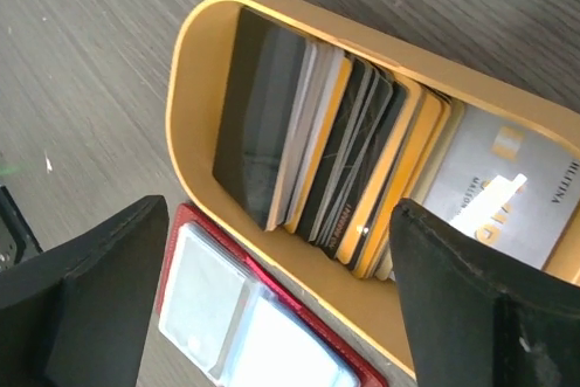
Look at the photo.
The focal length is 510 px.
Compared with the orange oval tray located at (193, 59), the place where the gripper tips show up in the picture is lower.
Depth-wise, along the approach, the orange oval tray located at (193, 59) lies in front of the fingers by 4 in.
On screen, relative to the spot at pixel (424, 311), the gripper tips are higher.
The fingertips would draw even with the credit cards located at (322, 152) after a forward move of 2 in.
